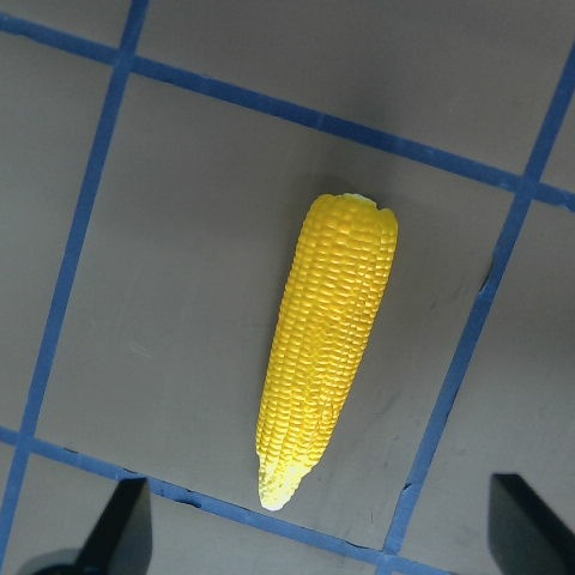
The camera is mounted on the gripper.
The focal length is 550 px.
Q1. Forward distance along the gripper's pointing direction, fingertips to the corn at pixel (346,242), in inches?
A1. That'd be 4.8in.

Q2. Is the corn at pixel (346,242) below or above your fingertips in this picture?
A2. The corn at pixel (346,242) appears above the fingertips in the picture.

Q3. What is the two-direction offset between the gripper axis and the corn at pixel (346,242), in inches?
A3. Shift 1.0in right and 2.7in up.

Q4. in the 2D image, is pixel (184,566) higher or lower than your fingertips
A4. Pixel (184,566) is lower in the 2D image.

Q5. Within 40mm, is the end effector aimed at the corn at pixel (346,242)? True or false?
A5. false

